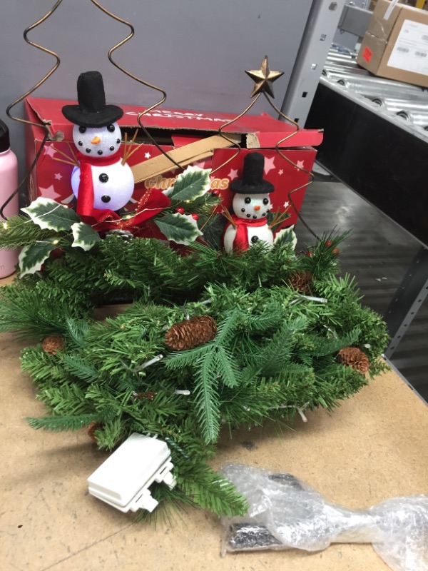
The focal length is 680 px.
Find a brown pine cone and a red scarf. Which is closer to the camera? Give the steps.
Brown pine cone: pixel (191, 332), depth: about 76.0 cm
Red scarf: pixel (88, 180), depth: about 85.2 cm
Depths: 76.0 < 85.2
Closer: brown pine cone
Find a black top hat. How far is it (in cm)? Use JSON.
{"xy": [91, 103], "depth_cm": 82.3}
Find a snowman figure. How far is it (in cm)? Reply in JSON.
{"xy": [98, 150], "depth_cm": 84.7}
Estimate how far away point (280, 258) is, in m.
0.858
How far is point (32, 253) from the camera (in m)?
0.844
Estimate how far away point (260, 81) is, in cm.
88.5
